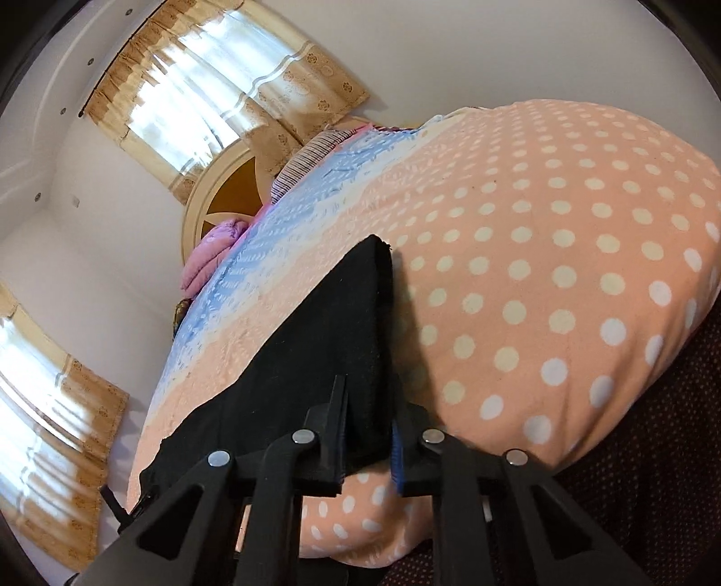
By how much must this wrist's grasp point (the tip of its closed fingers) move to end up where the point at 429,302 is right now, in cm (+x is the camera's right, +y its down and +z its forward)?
(3.1, -4.1, 0.3)

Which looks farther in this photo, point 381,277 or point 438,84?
point 438,84

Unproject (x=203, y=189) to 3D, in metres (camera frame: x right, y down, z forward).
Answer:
(-1.155, -0.876, 1.624)

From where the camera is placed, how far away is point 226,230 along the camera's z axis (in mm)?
1559

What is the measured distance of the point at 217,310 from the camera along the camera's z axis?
0.799 meters

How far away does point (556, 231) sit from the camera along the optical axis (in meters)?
0.094

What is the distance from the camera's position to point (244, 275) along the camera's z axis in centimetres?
80.5

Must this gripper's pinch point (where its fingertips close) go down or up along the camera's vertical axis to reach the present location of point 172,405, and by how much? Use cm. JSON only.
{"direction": "down", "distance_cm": 23.9}

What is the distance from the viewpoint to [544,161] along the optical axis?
0.392ft

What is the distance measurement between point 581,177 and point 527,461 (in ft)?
0.427

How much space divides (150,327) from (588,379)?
2813 millimetres

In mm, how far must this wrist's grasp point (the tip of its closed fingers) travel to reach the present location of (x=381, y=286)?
54

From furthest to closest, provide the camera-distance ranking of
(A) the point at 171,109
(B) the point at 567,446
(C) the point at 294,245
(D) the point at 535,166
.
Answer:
(A) the point at 171,109 > (C) the point at 294,245 > (D) the point at 535,166 > (B) the point at 567,446

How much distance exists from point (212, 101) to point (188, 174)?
57.3 cm

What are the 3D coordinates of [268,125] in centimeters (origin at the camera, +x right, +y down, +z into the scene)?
(-61.5, -119.6, 142.8)

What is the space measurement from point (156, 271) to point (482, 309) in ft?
8.702

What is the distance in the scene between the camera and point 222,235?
154.0cm

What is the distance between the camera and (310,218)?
24.57 inches

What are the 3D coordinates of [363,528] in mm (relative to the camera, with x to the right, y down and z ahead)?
(0, 103, 102)

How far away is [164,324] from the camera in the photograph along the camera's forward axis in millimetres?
2165

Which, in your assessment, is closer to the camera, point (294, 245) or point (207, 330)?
point (294, 245)

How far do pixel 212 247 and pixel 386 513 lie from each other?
178.9cm

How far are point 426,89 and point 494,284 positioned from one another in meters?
2.038

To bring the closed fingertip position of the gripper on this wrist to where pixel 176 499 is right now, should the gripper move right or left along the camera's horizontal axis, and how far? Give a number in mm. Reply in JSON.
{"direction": "left", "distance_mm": 48}

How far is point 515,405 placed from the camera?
7.7 centimetres

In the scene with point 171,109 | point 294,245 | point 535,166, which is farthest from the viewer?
point 171,109

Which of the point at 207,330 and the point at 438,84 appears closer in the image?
the point at 207,330
